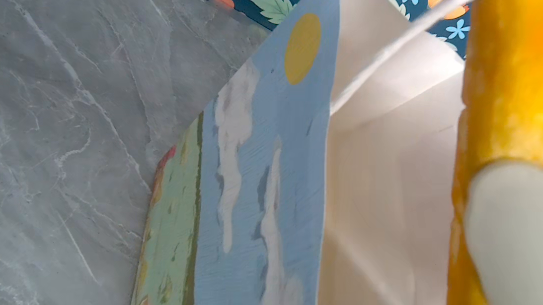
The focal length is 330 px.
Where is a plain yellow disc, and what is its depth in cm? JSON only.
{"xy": [305, 36], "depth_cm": 13.5}
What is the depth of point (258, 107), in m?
0.150
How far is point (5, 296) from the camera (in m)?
0.248
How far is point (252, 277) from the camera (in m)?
0.118
